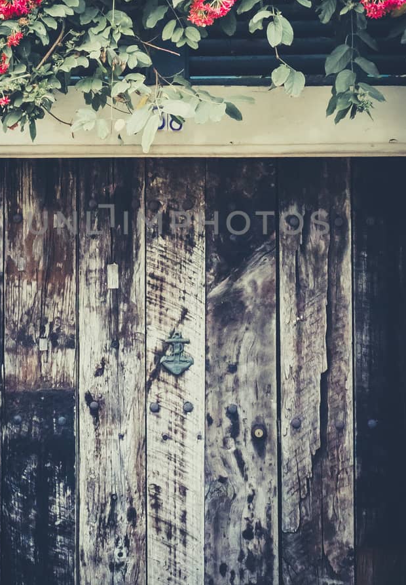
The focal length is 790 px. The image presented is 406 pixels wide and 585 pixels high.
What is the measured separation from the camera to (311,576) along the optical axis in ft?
7.69

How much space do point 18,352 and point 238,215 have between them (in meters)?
0.74

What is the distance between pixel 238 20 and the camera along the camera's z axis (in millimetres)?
2038

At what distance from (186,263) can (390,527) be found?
3.09 feet

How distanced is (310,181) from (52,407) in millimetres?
982

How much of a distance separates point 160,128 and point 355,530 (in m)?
1.26

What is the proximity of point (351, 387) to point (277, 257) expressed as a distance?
424 millimetres

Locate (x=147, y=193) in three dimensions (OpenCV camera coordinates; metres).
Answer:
(-0.16, -0.28, 2.25)

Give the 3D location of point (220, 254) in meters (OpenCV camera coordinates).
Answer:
(0.05, -0.11, 2.27)

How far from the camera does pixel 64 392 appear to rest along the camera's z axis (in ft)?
7.49

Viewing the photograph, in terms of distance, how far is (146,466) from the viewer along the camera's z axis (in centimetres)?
231

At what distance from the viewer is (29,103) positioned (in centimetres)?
180

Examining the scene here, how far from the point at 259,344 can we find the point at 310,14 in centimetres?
92

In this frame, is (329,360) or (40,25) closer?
(40,25)

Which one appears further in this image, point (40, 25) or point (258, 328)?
point (258, 328)

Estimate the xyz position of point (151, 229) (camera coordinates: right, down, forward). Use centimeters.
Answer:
(-15, -18, 226)

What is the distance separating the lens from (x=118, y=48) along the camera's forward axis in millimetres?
1816

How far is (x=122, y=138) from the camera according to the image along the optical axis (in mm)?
1968

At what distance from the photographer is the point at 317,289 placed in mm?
2277

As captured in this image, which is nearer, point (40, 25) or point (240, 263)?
point (40, 25)

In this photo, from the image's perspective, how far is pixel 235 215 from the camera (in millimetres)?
2263
